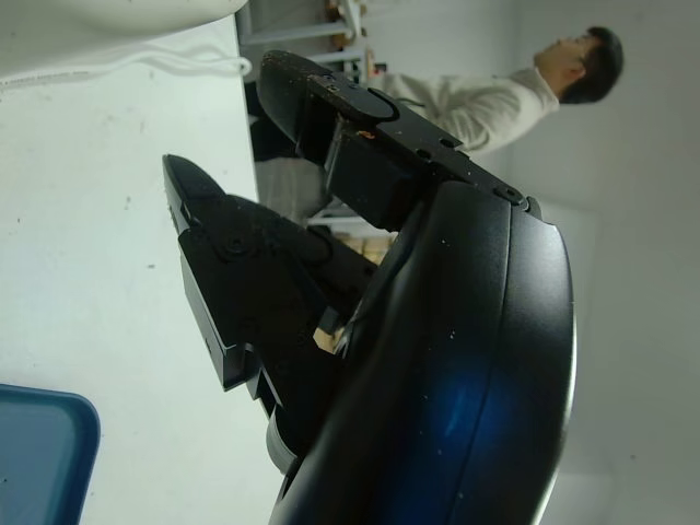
How far from the point at (123,363) is the point at (432,34), in metres? Just the number. 3.34
Estimate depth: the point at (123,363). Use metres. Just the number. 0.26
Compare the depth of the point at (681,193) and the point at (265,317). Which is farther? point at (681,193)
Give an estimate of the distance between the point at (681,193) and the point at (695,384). Use metres. Just the number. 1.25
In this image, which is closer: the point at (695,384) or the point at (432,34)? point at (695,384)
